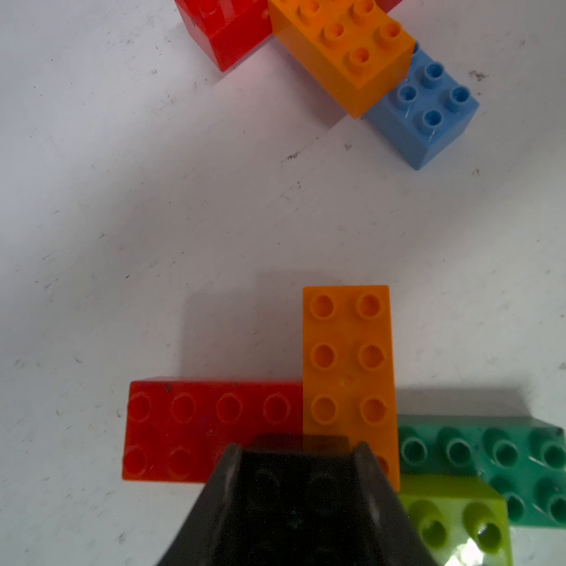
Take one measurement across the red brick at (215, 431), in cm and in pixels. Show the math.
Actual span ≈ 5.7 cm
Edge pixels: (126, 430), (302, 432)
Span in pixels = √((302 − 126)² + (432 − 430)²) = 176 px
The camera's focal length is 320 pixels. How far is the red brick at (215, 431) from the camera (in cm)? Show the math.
Depth = focal length × actual span / span in pixels = 320 × 5.7 / 176 = 10.4 cm
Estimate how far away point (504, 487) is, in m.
0.107
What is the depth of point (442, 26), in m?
0.166
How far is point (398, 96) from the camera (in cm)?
13.5
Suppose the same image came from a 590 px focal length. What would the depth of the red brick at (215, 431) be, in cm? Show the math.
Depth = focal length × actual span / span in pixels = 590 × 5.7 / 176 = 19.1 cm
